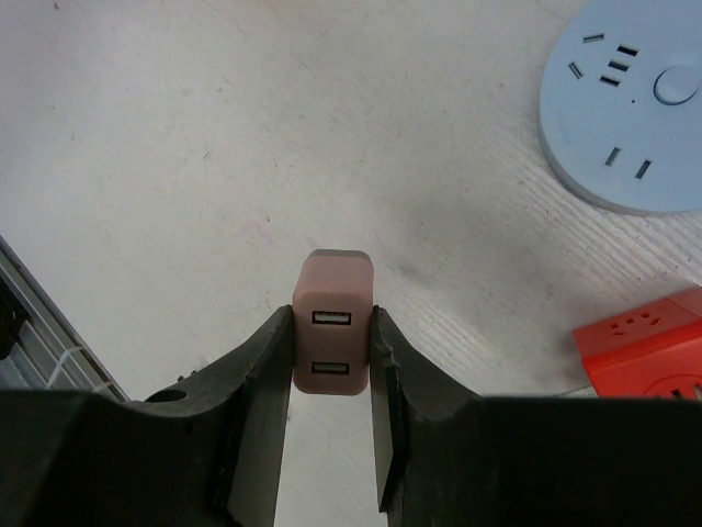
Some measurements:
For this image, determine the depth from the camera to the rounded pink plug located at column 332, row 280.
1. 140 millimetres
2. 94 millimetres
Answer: 1
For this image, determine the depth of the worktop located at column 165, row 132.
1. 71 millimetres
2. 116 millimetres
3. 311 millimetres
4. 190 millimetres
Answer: 3
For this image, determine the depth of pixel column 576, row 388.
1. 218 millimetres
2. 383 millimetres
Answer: 1
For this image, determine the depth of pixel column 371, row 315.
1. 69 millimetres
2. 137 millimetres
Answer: 2
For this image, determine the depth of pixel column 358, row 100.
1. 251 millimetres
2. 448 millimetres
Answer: 1
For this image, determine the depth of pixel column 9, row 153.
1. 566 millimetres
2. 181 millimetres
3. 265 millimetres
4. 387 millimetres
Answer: 4
